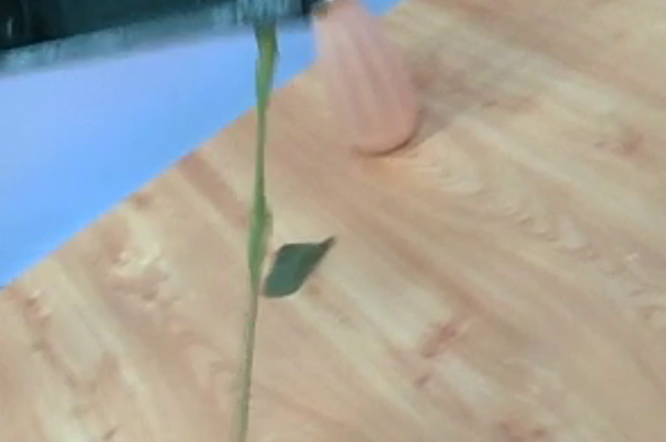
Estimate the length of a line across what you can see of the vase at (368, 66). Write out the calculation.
True size ≈ 5.4 cm
Opposite edges: (324, 86), (398, 54)
Size in the image = √((398 − 324)² + (86 − 54)²) = 81 px
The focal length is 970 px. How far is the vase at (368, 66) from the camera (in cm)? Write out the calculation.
Depth = focal length × true size ÷ size in the image = 970 × 5.4 ÷ 81 = 64.7 cm
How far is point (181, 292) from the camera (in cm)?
69.0
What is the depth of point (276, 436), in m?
0.576
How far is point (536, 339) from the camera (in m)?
0.545
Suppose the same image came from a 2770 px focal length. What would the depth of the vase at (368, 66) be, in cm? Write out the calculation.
Depth = focal length × true size ÷ size in the image = 2770 × 5.4 ÷ 81 = 184.7 cm
